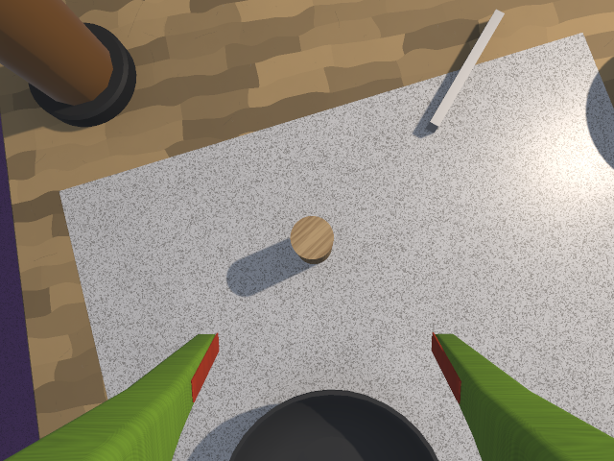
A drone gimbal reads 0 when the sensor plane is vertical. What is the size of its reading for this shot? ~83°
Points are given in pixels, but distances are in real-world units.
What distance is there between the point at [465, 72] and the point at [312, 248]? ~208 millimeters
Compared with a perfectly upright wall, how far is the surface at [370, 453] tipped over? ~80°
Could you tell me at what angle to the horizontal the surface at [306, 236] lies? ~0°
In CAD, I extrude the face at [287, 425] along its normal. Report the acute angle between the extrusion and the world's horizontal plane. ~46°
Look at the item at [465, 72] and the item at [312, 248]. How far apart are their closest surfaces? ~127 millimeters
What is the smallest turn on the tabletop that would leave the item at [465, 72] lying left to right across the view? ~59°
